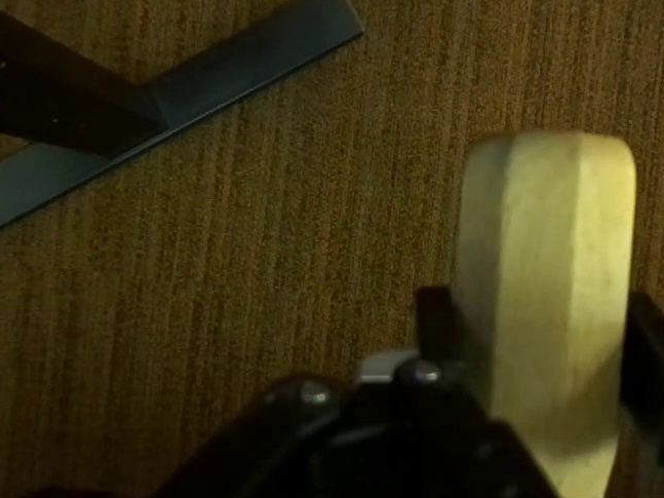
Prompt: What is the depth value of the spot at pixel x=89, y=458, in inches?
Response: About 39.7 in.

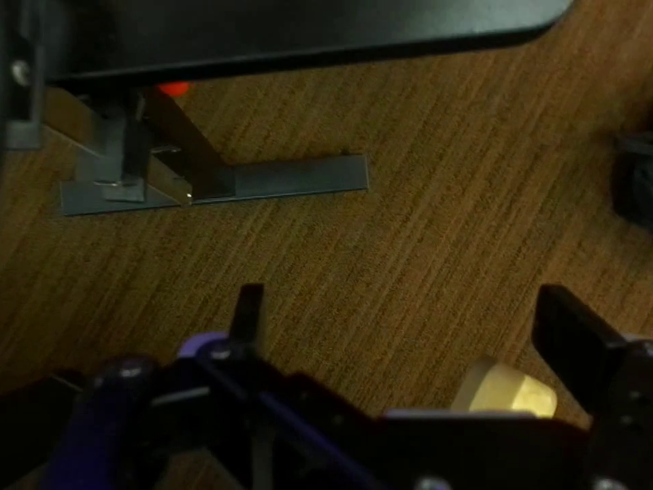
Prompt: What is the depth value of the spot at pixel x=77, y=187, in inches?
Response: About 38.5 in.

